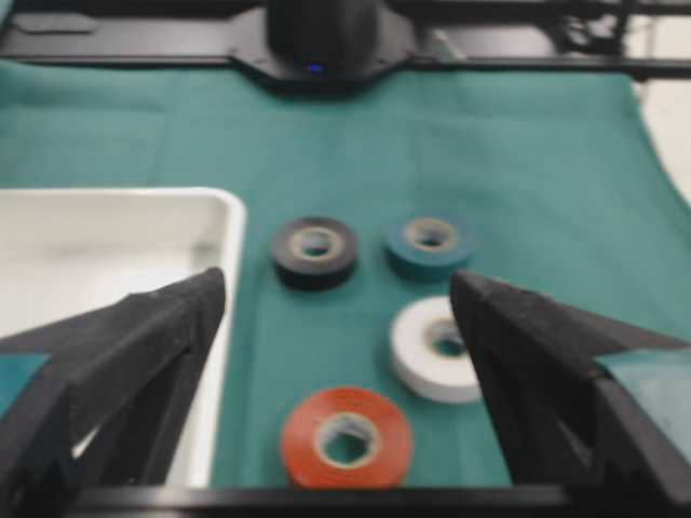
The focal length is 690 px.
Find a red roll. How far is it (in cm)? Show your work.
Pixel: (358, 412)
Edge pixels: (282, 438), (411, 438)
Size in pixels = 411 − 282 = 129 px
True size ≈ 7.5 cm
Distance from the camera = focal length × true size / size in pixels = 690 × 7.5 / 129 = 40.1 cm
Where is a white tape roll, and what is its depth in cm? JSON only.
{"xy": [437, 371], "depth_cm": 43.3}
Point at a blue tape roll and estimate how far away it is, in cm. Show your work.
Pixel: (428, 245)
Edge pixels: (387, 247), (474, 247)
Size in pixels = 474 − 387 = 87 px
True size ≈ 6.7 cm
Distance from the camera = focal length × true size / size in pixels = 690 × 6.7 / 87 = 53.1 cm
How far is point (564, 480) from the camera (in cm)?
12.1
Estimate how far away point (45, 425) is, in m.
0.090
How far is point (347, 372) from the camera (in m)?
0.454
